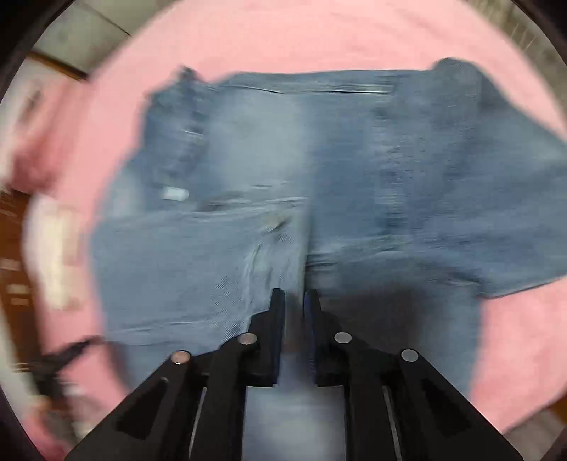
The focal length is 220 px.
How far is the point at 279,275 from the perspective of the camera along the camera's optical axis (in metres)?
0.190

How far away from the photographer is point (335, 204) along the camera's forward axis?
18.7cm

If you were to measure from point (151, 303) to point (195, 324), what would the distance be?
0.076 metres

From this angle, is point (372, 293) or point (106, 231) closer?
point (372, 293)

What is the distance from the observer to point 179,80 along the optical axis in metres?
0.233

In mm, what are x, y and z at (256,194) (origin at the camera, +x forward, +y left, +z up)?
(204, 27, 43)

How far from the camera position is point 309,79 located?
0.189 metres

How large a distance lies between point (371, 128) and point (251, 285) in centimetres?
18.8

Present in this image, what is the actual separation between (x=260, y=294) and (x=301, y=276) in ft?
0.136

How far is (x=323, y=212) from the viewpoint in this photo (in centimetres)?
19.0

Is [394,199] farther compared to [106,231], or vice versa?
[106,231]

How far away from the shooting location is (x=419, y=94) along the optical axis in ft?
0.481

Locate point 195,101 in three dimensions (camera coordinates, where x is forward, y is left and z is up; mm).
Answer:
(229, 119, 185)

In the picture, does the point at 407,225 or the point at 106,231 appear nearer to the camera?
the point at 407,225

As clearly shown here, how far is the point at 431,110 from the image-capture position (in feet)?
0.472

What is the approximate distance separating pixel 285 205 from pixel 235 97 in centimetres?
15.0

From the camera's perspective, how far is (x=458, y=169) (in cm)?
13.8

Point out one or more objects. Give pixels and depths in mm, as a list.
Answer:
- jacket [283,177]: 199 mm
